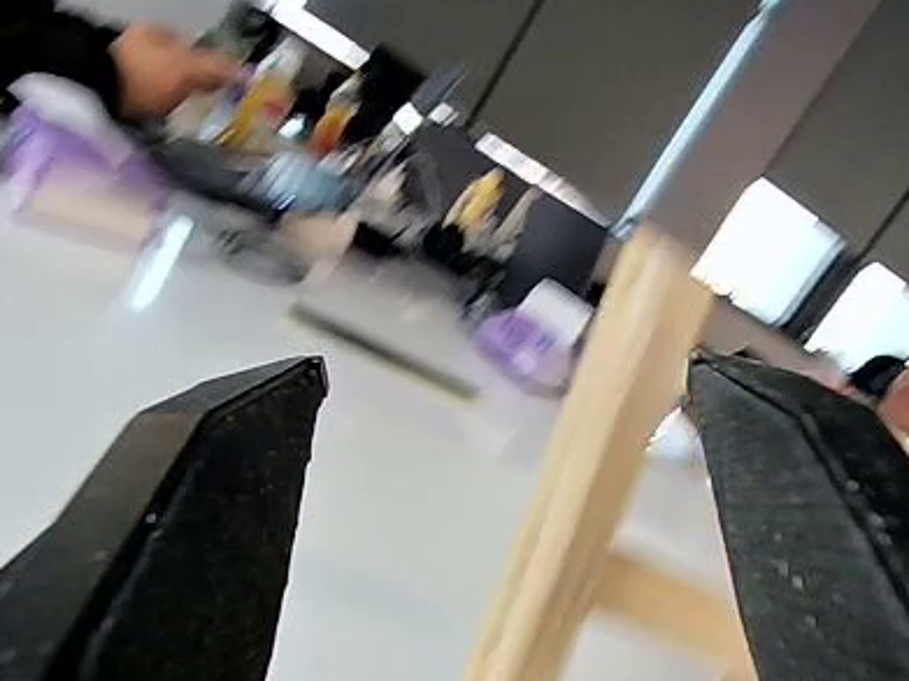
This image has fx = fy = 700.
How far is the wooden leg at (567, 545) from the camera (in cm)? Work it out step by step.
Actual size ≈ 2.5 cm
Edges: (528, 530), (604, 559)
Size in the image = √((604 - 528)² + (559 - 530)²) = 81 px
Depth = focal length · actual size / size in the image = 700 · 2.5 / 81 = 21.6 cm
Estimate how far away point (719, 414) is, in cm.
8.9
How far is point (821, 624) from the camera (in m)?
0.064
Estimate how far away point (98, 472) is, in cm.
6.6
